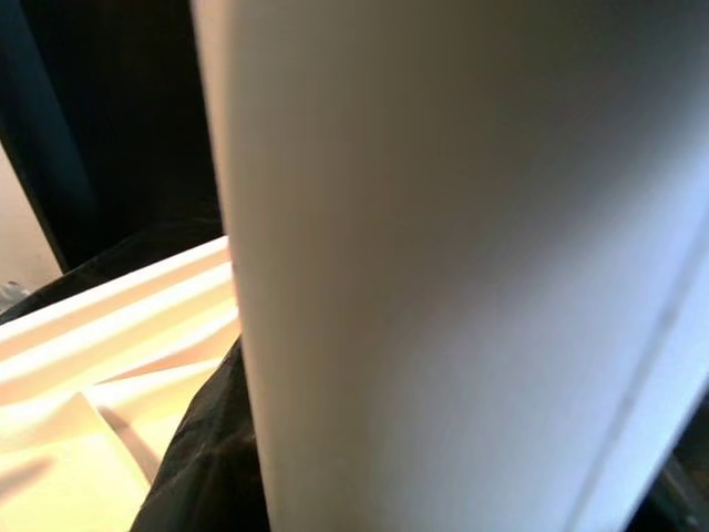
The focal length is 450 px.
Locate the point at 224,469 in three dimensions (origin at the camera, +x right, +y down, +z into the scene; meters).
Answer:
(-0.018, 0.029, 0.062)

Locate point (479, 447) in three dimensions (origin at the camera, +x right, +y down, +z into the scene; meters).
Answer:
(0.017, 0.025, 0.060)

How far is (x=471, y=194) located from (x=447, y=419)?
3.0cm

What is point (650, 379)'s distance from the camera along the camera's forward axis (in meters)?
0.061

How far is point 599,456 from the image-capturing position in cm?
6.5

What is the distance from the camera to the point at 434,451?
0.199ft

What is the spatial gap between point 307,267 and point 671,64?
4.4 cm

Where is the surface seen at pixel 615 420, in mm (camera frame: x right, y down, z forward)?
(37, 23, 62)

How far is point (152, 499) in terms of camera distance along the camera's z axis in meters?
0.059

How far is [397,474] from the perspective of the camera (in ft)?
0.205

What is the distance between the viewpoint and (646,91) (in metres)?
0.045

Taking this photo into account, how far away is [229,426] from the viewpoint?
6.5 centimetres

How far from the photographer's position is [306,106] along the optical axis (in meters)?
0.049

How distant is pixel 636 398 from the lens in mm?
62

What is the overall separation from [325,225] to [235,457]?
3.7 cm

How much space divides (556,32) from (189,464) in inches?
2.67

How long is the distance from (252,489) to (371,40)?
62mm

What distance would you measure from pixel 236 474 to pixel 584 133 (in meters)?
0.062
